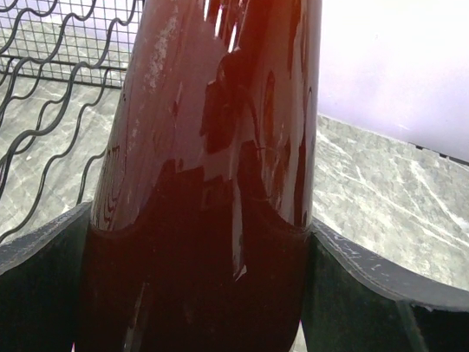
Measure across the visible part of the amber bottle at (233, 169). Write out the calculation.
Actual span ~ 5.8 cm
Edge pixels: (106, 158), (312, 177)
Span in the image = sqrt((312 - 106)**2 + (177 - 158)**2) = 207 px
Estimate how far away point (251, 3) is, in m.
0.090
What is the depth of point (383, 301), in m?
0.069
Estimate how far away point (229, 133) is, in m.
0.090
